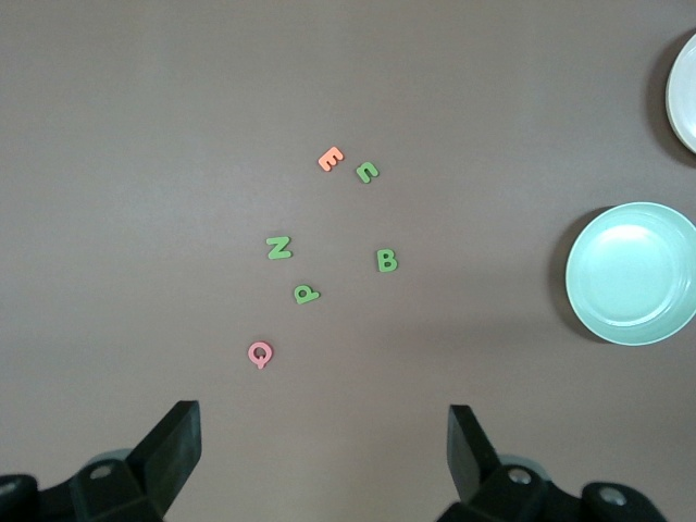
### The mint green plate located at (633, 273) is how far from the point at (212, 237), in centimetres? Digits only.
59.8

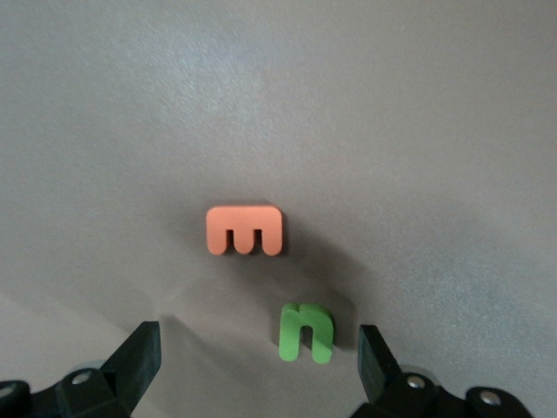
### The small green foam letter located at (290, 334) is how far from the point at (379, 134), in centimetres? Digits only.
9.4

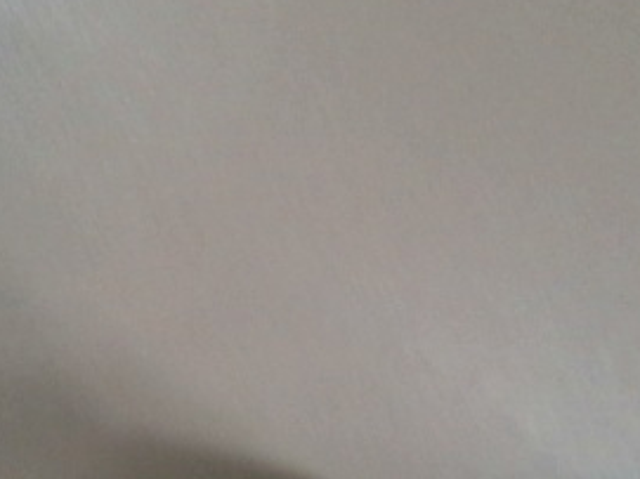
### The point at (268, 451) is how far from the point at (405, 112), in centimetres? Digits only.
8.9

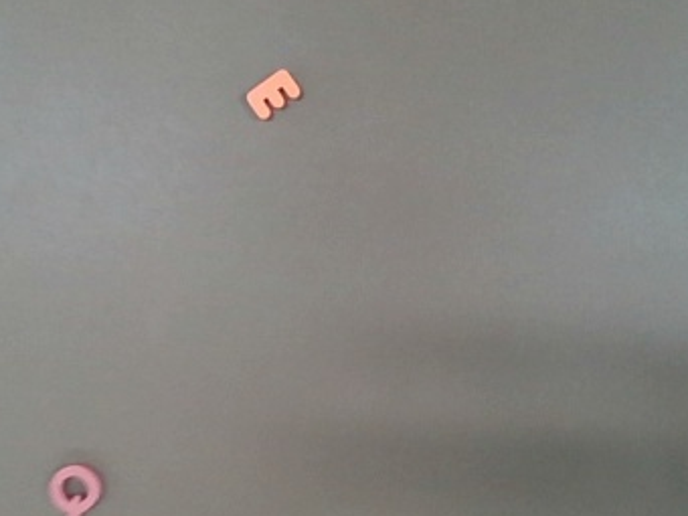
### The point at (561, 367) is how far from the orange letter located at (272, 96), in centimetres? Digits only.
26.0

